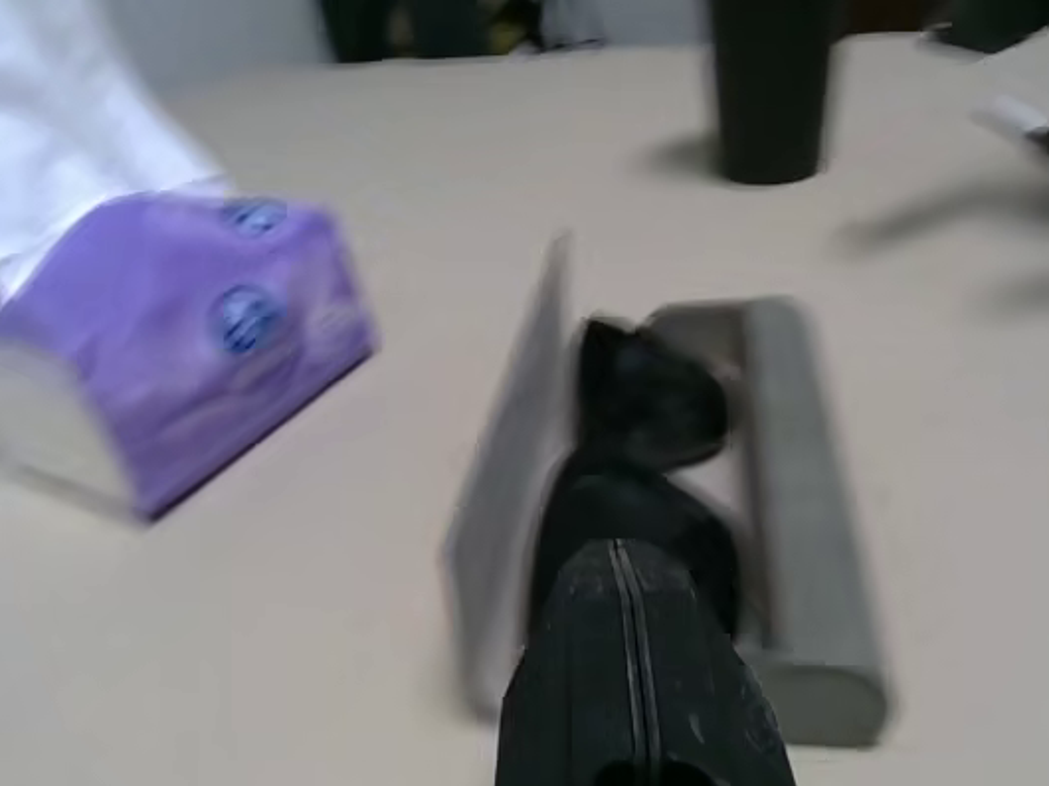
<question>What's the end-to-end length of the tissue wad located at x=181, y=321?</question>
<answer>15 cm</answer>
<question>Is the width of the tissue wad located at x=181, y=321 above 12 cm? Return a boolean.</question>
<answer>false</answer>
